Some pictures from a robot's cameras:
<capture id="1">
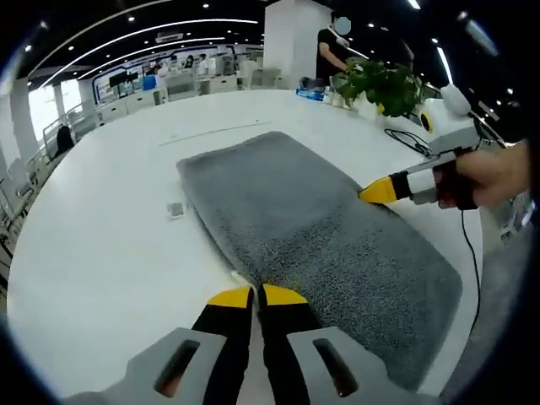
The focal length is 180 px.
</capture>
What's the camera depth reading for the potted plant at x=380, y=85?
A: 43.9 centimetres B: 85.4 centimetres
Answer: A
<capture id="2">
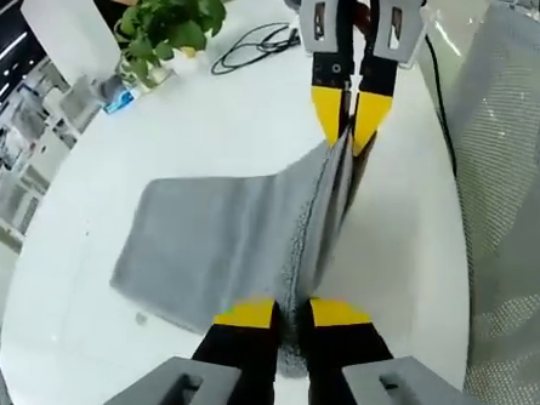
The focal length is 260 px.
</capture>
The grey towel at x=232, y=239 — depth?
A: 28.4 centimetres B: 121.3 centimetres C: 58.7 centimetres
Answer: A
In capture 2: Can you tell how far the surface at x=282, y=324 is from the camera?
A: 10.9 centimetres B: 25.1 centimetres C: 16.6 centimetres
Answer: A
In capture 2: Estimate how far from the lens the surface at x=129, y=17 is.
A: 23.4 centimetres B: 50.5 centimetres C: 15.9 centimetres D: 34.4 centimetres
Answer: B
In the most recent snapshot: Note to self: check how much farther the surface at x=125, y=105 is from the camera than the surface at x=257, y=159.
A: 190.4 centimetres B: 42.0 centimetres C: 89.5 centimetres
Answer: B
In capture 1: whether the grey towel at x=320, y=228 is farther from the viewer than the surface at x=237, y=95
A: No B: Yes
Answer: A
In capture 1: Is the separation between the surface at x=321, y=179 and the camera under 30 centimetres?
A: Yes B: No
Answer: A
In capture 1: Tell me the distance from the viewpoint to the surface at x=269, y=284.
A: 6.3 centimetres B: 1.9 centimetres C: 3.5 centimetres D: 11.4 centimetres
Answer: D
